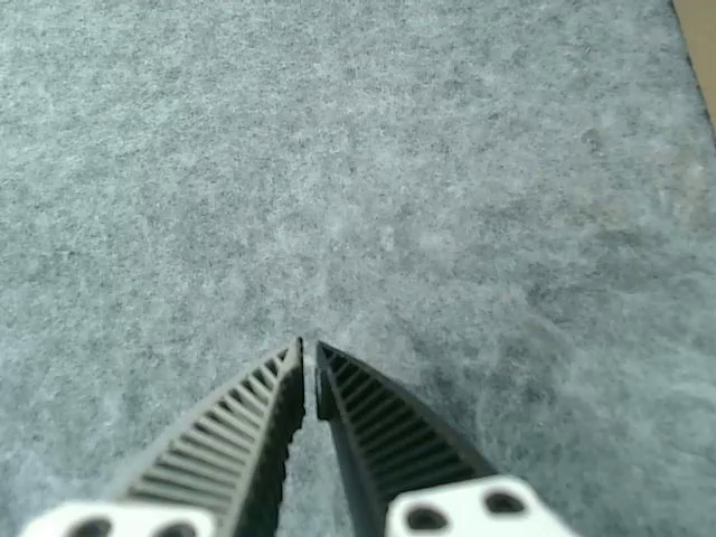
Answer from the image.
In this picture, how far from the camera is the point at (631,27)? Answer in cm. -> 22.4 cm
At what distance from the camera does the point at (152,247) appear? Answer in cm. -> 20.0 cm
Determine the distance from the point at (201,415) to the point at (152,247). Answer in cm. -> 12.1 cm
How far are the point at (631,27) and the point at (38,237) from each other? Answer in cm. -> 26.9 cm
